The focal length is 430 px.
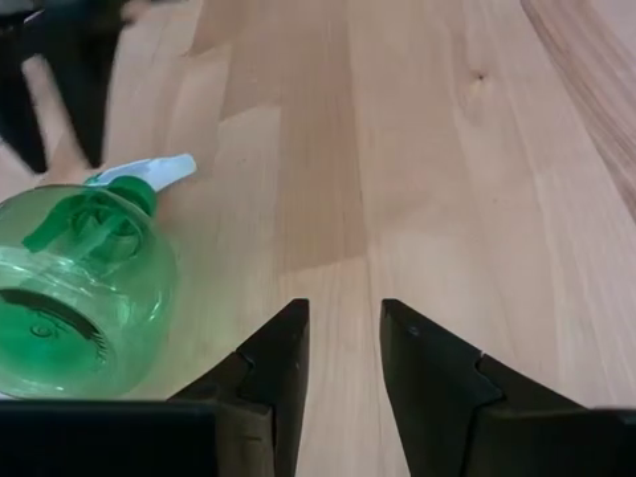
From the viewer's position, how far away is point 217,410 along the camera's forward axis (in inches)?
1.35

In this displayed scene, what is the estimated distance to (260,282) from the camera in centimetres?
20.4

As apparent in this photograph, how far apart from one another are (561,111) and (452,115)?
0.150 ft

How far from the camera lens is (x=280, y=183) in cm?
23.4

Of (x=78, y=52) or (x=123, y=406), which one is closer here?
(x=123, y=406)

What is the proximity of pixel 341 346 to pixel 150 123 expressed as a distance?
25.0 centimetres

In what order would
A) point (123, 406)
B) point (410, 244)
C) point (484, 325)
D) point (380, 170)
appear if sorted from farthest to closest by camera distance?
1. point (380, 170)
2. point (410, 244)
3. point (484, 325)
4. point (123, 406)

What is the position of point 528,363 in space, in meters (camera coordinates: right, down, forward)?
(0.069, 0.041, 0.141)

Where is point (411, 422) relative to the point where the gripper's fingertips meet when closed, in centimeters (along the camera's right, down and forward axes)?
(1.2, 1.5, -2.7)

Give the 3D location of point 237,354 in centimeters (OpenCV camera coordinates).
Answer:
(-1.4, 2.0, 7.3)

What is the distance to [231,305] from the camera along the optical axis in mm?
203

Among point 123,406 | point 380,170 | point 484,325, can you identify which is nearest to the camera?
point 123,406

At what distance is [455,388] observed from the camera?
0.212 feet

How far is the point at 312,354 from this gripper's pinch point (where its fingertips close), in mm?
70

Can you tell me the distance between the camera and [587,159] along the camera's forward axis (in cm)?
17.0

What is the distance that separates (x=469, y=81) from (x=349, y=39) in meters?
0.098

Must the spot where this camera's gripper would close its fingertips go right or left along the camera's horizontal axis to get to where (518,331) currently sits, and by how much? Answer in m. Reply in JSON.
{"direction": "right", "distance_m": 0.062}

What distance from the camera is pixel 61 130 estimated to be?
39.8 centimetres

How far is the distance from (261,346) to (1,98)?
20.9 centimetres

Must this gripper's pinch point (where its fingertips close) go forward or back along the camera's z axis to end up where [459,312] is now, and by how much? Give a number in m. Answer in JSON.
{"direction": "forward", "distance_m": 0.049}

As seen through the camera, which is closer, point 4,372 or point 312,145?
point 4,372

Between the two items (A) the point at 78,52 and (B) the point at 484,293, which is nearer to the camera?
(B) the point at 484,293

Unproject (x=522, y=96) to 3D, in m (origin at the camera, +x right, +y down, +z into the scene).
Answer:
(0.094, -0.065, 0.199)

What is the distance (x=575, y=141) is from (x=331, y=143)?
0.113 m

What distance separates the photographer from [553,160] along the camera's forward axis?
17.6 cm

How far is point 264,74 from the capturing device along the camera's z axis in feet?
0.980

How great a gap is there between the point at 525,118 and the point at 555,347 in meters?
0.103
